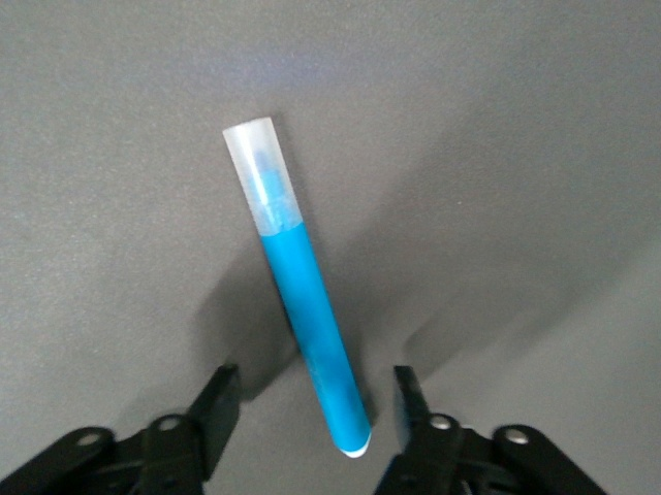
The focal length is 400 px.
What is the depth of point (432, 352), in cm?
16.3
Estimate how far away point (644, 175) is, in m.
0.154
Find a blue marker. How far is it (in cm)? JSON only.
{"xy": [253, 144], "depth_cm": 12.4}
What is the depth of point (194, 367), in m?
0.150
